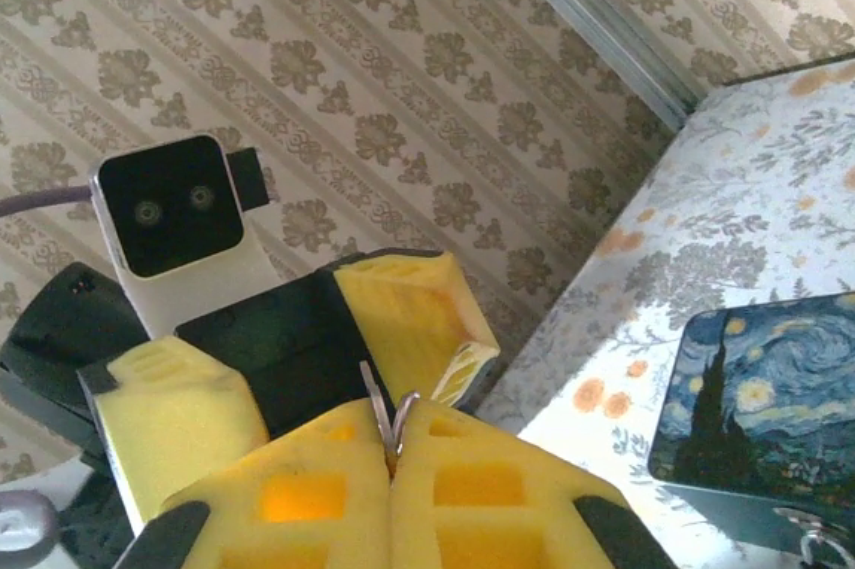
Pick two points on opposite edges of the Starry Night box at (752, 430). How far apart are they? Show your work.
True span ≈ 14.2 cm
Edge pixels: (752, 307), (752, 542)
Span in the image = 542 - 307 = 235 px
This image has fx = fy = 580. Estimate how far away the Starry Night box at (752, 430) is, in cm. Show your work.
Distance from the camera = focal length * true span / span in the image = 580 * 14.2 / 235 = 35.0 cm
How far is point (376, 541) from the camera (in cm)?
5.7
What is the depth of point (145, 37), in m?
0.673
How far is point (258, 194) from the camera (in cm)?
21.4
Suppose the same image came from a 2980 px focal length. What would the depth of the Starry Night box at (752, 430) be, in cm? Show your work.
Distance from the camera = focal length * true span / span in the image = 2980 * 14.2 / 235 = 180.1 cm
